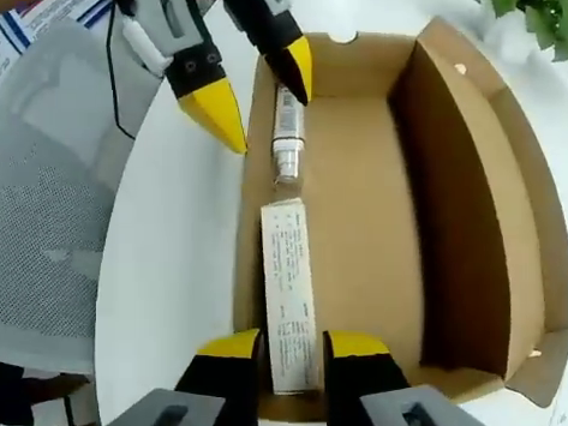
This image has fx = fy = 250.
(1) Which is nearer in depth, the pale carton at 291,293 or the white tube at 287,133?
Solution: the pale carton
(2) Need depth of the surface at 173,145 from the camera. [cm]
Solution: ~28.0 cm
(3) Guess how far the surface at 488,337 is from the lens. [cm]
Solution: ~10.3 cm
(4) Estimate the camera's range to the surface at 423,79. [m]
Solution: ~0.189 m
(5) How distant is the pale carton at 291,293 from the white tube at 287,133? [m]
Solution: ~0.143 m
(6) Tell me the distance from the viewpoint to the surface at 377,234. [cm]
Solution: ~20.6 cm
